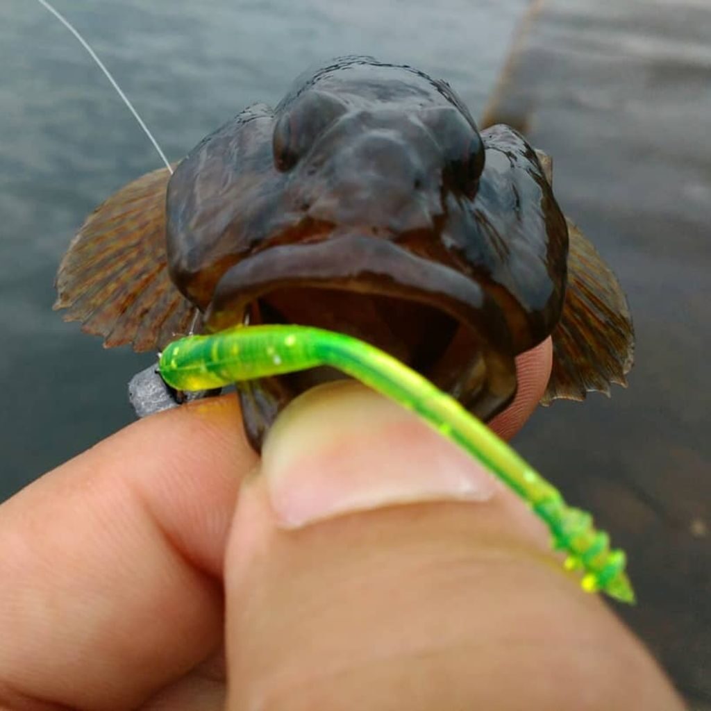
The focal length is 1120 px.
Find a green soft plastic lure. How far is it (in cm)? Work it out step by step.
Pixel: (408, 393)
Edge pixels: (187, 336), (625, 557)
Span in the image = √((625 - 187)² + (557 - 336)²) = 491 px
True span ≈ 3.8 cm
Depth = focal length · true span / span in the image = 1120 · 3.8 / 491 = 8.7 cm
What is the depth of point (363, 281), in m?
0.098
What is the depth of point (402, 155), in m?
0.110
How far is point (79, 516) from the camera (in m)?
0.126
